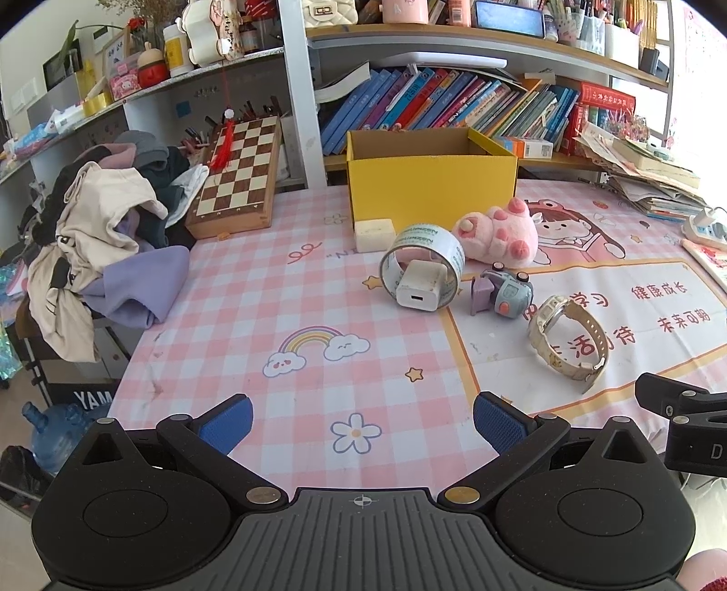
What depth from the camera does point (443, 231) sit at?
0.33m

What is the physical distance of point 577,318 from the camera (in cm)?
29.9

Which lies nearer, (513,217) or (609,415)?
(609,415)

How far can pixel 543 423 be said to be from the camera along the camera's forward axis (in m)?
0.09

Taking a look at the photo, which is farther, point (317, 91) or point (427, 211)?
point (317, 91)

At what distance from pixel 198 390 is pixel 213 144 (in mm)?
521

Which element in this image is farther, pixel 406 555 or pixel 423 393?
pixel 423 393

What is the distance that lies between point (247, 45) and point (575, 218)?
0.72 metres

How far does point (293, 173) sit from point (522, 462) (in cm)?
74.6

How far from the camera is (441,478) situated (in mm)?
222

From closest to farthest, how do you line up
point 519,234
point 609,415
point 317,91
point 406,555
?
point 406,555 → point 609,415 → point 519,234 → point 317,91

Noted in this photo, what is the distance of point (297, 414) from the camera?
10.79 inches

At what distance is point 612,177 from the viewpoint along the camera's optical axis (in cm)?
55.8

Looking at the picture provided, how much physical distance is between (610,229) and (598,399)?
0.39 metres

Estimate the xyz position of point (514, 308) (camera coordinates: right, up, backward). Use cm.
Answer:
(15.0, 0.5, -31.6)

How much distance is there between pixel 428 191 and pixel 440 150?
0.22m

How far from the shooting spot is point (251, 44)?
0.50 m

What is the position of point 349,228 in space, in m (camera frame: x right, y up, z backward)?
(-0.023, 0.130, -0.505)

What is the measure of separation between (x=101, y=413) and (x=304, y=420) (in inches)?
35.16

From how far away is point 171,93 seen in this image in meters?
0.68

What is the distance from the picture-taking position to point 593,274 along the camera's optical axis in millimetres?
380

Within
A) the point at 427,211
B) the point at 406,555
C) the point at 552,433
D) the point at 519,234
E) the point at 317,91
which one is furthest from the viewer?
the point at 317,91

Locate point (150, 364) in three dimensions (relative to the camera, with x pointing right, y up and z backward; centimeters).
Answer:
(-24.2, -5.7, -32.7)
